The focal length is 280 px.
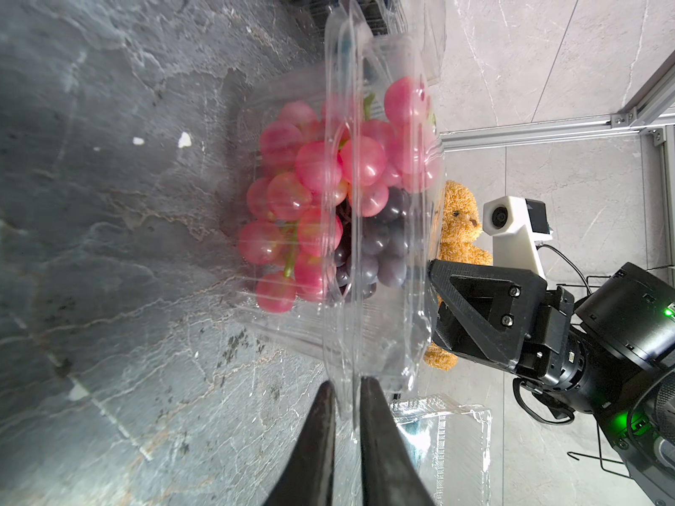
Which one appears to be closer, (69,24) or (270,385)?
(69,24)

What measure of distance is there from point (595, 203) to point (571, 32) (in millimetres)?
346

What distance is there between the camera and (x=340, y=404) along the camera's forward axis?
11.1 centimetres

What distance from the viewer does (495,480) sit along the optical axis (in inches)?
24.58

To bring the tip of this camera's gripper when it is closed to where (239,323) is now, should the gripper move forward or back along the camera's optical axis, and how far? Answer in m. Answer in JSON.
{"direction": "forward", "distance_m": 0.035}

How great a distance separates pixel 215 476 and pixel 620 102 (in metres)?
0.805

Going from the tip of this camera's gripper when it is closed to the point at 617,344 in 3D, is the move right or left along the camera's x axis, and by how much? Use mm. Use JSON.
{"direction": "right", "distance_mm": 213}

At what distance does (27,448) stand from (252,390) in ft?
0.260

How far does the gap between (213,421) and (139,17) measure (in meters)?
0.138

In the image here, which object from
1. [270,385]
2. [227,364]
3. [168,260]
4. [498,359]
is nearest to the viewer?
[168,260]

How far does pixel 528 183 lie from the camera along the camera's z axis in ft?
2.079

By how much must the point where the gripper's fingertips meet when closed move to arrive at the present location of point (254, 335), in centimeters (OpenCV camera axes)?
(-4.4, -1.0, 4.4)

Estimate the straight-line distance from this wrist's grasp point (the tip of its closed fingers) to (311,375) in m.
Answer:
0.103

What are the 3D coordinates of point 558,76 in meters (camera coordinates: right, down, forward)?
(0.388, -0.291, 0.471)

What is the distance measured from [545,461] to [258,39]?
82.9cm

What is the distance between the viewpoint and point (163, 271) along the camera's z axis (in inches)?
3.88

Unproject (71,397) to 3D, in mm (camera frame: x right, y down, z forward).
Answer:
(-70, 36, 79)

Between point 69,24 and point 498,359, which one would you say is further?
point 498,359

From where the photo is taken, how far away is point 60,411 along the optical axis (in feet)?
0.252

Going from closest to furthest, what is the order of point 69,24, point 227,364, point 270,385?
1. point 69,24
2. point 227,364
3. point 270,385

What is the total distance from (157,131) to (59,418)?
0.263ft

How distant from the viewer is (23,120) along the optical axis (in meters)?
0.067

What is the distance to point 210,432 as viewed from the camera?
12.1 cm

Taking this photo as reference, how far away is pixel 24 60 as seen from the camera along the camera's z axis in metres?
0.066

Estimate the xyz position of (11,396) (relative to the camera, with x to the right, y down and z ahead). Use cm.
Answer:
(-7.4, 3.1, 6.9)

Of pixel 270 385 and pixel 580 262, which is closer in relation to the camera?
pixel 270 385

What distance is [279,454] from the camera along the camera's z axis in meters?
0.165
